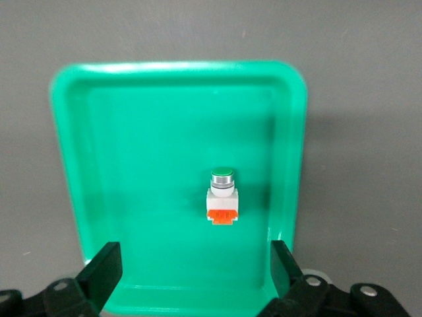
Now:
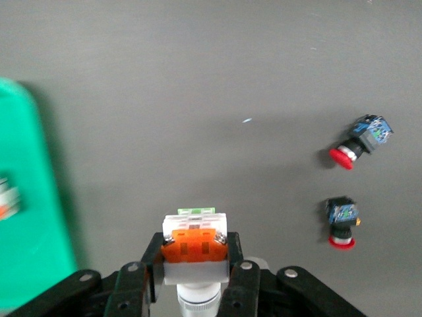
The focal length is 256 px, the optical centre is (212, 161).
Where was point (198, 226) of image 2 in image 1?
moved
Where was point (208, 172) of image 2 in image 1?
out of view
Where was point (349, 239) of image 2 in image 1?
out of view
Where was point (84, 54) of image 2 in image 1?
[365, 35]
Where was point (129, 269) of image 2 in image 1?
on the gripper
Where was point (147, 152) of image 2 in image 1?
[399, 157]
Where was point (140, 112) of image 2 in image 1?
[408, 108]
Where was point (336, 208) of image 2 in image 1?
out of view
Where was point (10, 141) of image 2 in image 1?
[249, 135]
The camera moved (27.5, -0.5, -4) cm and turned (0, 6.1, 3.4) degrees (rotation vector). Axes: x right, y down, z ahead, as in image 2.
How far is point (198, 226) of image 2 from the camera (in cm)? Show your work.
Same point in image 1: it moved, so can't triangulate
Depth ≈ 14.4 cm
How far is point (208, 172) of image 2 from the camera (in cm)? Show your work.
Same point in image 1: out of view, so can't triangulate
Depth ≈ 37.1 cm
